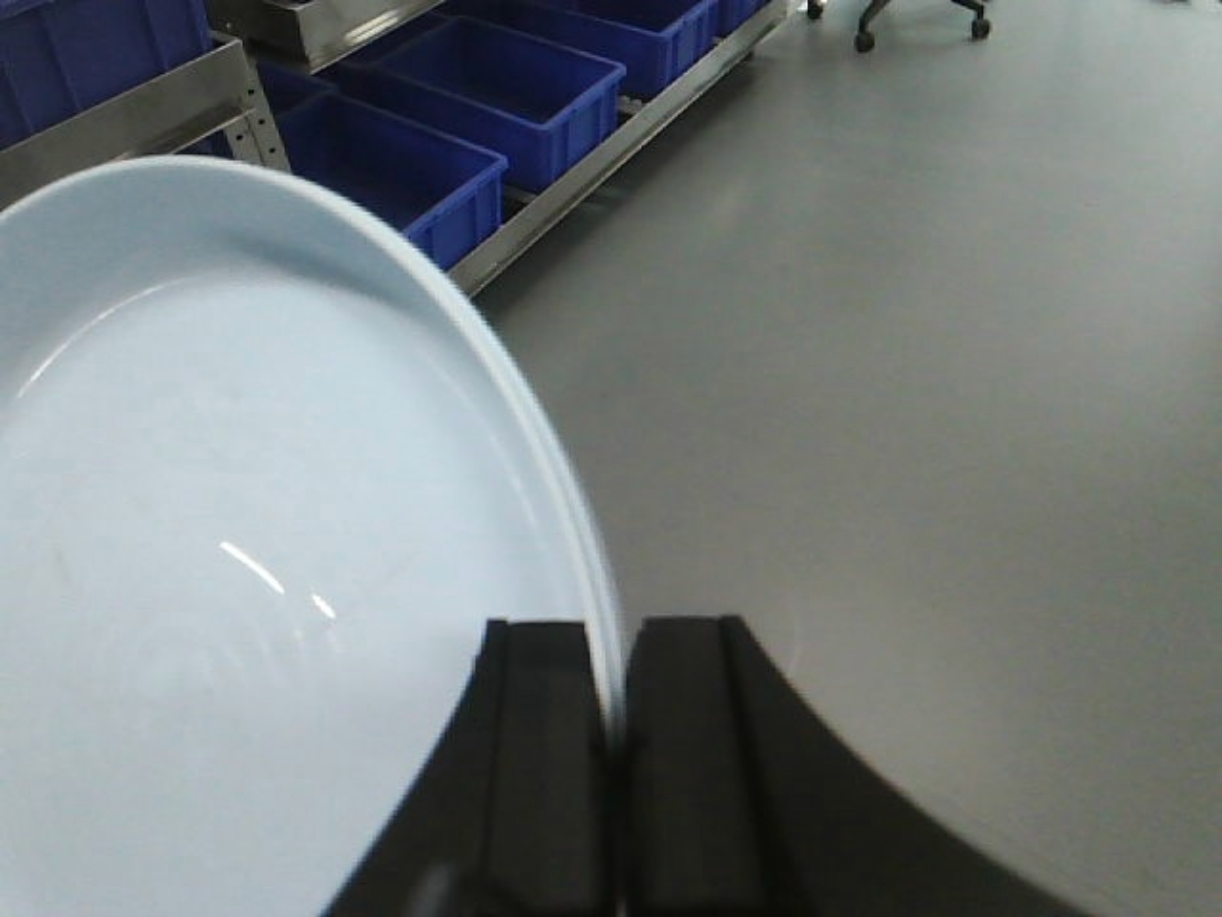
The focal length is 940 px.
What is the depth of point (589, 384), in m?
1.994
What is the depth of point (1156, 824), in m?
1.104
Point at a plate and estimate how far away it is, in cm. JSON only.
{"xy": [287, 472], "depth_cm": 19.3}
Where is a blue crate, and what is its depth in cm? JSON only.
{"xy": [430, 182], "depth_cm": 149.1}
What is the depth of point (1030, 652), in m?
1.311
